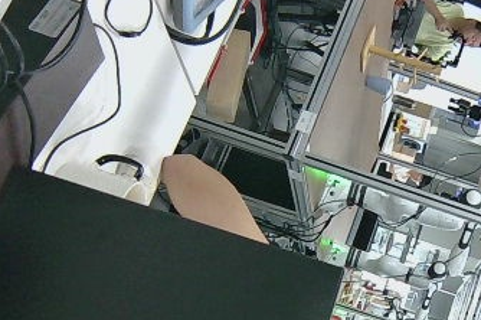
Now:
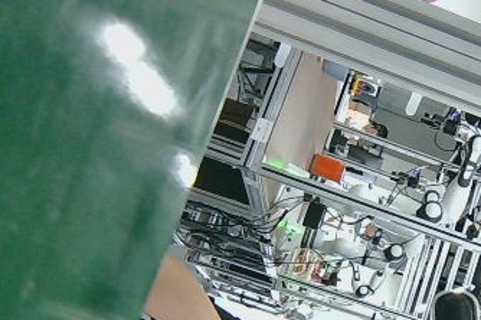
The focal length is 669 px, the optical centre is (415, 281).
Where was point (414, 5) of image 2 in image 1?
out of view
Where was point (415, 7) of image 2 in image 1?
out of view
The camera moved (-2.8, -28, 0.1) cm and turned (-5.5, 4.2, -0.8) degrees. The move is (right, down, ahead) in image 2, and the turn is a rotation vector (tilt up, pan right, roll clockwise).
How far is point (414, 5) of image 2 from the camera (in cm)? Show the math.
Same point in image 1: out of view, so can't triangulate
Estimated depth ≈ 50.7 cm
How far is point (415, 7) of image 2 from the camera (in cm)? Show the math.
Same point in image 1: out of view, so can't triangulate
Estimated depth ≈ 50.7 cm
